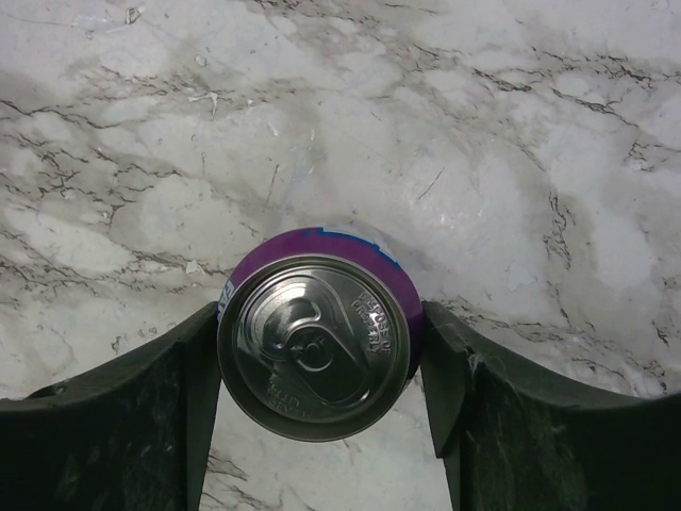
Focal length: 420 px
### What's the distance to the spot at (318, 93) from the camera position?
21.6 cm

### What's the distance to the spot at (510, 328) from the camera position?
23.0 cm

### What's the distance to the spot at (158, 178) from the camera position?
22.6 cm

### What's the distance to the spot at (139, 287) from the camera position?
23.5 cm

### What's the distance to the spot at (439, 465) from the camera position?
24.3 cm

